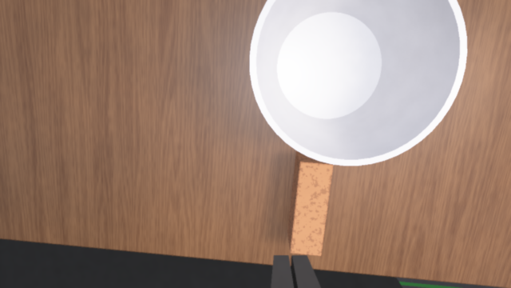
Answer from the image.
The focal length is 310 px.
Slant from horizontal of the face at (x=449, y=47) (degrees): 86°
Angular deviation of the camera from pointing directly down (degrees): 12°
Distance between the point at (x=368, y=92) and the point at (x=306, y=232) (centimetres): 14 centimetres
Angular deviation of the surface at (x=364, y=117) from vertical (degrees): 14°
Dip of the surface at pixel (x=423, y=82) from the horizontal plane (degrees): 81°
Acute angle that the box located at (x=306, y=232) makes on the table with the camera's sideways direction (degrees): 86°
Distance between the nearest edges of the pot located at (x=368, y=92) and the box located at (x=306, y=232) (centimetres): 2 centimetres
